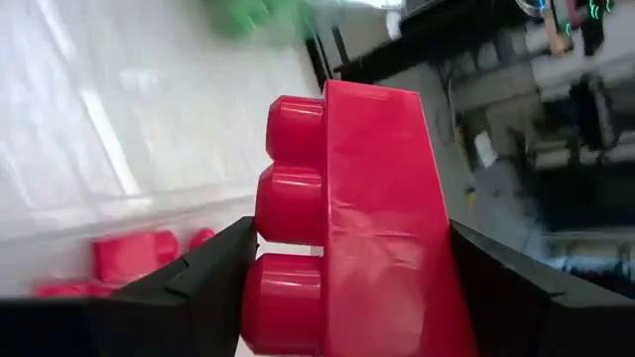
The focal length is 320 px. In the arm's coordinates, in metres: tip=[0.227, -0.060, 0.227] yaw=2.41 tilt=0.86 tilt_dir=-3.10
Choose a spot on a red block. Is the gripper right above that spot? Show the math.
Red block: at (133, 253)
Going straight down, the gripper lands at: (348, 233)
Gap right in the image ≈ -0.023 m
Gap up in the image ≈ -0.011 m
Image right, in the arm's axes = (cos(yaw), sin(yaw)) = (cos(2.41), sin(2.41)) = (-0.744, 0.668)
Image up, in the arm's axes = (-sin(yaw), cos(yaw)) = (-0.668, -0.744)
Move = gap right × image right + gap up × image up = -0.023 × (-0.744, 0.668) + (-0.011) × (-0.668, -0.744) = (0.024, -0.007) m
Goal = tip + move = (0.227, -0.060) + (0.024, -0.007) = (0.251, -0.067) m
Length of the move = √(0.024² + (-0.007)²) = 0.025 m
Lined up (within 0.02 m)? 0.025 ≥ 0.02, so no
